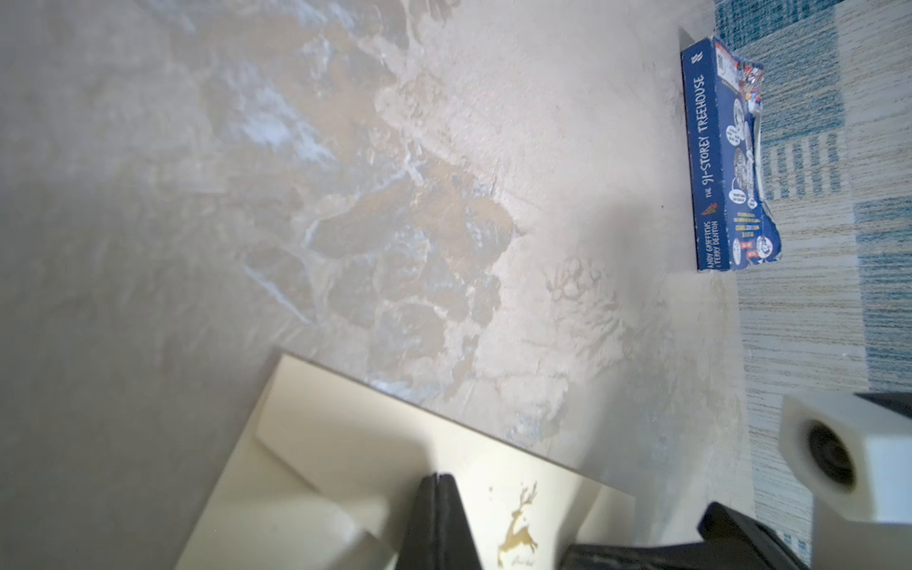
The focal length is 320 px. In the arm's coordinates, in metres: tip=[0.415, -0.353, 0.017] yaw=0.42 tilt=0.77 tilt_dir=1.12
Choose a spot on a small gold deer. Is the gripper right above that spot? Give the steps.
Small gold deer: pixel (520, 537)
Where the gripper would land: (421, 449)
Gap right in the picture ≈ 0.045 m
Gap up in the picture ≈ -0.046 m
Picture right, in the arm's axes = (cos(yaw), sin(yaw)) = (cos(0.42), sin(0.42)) = (0.913, 0.408)
Picture up, in the arm's axes = (-sin(yaw), cos(yaw)) = (-0.408, 0.913)
Move = gap right * picture right + gap up * picture up = 0.045 * (0.913, 0.408) + (-0.046) * (-0.408, 0.913) = (0.060, -0.024) m
Goal = tip + move = (0.415, -0.353) + (0.060, -0.024) = (0.475, -0.377) m
Distance to move = sqrt(0.060^2 + (-0.024)^2) = 0.065 m
Lined up (within 0.02 m)? 0.065 >= 0.02, so no
